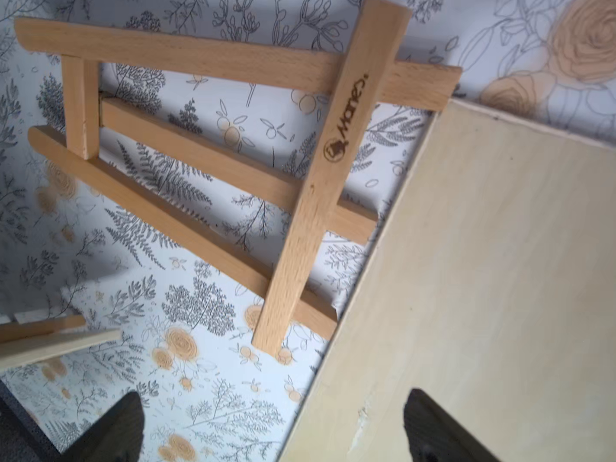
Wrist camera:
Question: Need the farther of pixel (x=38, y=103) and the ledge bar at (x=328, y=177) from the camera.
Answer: pixel (x=38, y=103)

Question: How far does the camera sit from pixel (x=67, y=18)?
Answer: about 20.6cm

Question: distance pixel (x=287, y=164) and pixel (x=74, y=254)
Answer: about 26.7cm

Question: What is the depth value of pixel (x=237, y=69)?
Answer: about 16.1cm

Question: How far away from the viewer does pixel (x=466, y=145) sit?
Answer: about 17.6cm

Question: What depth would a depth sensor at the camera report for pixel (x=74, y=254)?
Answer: about 29.0cm

